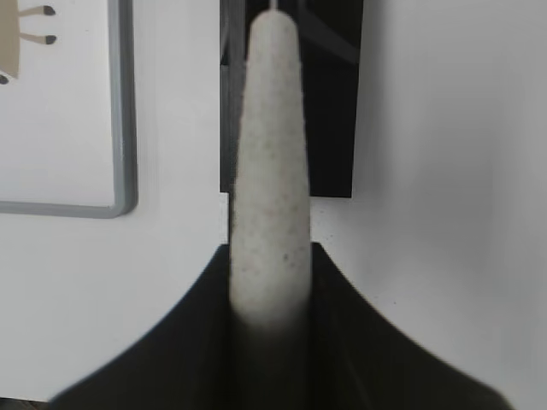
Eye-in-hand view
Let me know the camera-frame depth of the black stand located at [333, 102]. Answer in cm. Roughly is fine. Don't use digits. Twenty-four centimetres
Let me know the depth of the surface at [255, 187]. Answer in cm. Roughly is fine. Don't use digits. Nine centimetres
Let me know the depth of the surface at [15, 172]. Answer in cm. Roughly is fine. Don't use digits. Twenty-six centimetres
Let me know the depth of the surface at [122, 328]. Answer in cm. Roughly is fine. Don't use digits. Twenty-eight centimetres
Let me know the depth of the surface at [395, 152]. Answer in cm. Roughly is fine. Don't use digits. Twenty-four centimetres
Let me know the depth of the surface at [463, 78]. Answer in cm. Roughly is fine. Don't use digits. Twenty-three centimetres
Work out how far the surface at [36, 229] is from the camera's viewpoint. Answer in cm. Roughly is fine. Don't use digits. Twenty-seven centimetres
